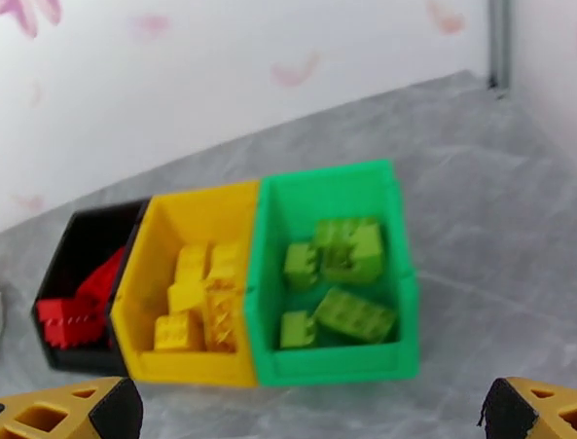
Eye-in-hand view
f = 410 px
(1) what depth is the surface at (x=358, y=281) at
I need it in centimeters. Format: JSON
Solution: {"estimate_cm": 35.5}
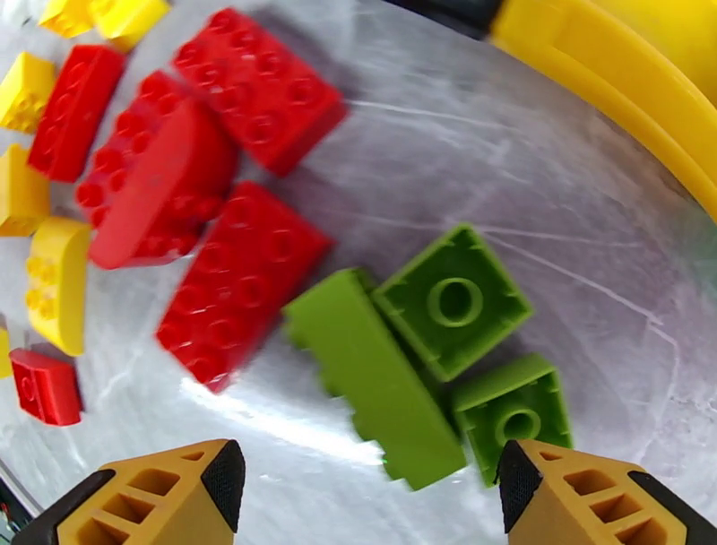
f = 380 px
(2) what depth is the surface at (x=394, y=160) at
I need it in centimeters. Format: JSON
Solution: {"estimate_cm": 12.0}
